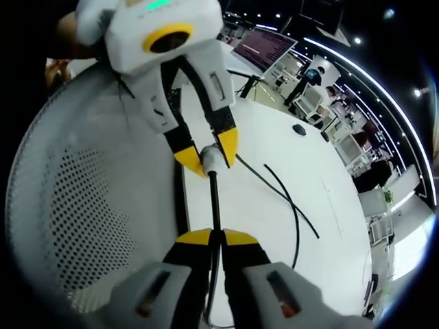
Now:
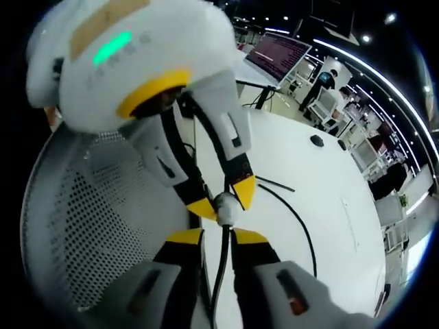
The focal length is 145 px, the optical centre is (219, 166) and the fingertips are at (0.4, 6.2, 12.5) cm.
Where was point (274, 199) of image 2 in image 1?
[255, 178]
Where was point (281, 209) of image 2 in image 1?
[262, 189]
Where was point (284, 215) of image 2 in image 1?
[265, 196]
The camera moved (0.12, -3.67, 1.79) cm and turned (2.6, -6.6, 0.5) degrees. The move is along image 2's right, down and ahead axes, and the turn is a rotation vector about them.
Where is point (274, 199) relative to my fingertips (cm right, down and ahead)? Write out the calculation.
Match in image 1: (255, 178)
Lens distortion: too large to triangulate
Depth by eye ≈ 33.9 cm
Right of the camera ≈ 13.8 cm
Down from the camera ≈ 8.4 cm
From the fingertips = (right, down, depth) − fingertips = (13.8, 8.4, 33.9) − (0.4, 6.2, 12.5) = (13.4, 2.2, 21.4) cm
Is that point where the fingertips would close? no
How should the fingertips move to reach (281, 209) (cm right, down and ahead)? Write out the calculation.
Match in image 1: (262, 189)
Lens distortion: too large to triangulate
Depth by eye ≈ 32.7 cm
Right of the camera ≈ 15.6 cm
Down from the camera ≈ 10.8 cm
From the fingertips = (right, down, depth) − fingertips = (15.6, 10.8, 32.7) − (0.4, 6.2, 12.5) = (15.2, 4.6, 20.2) cm
Is that point where the fingertips would close? no
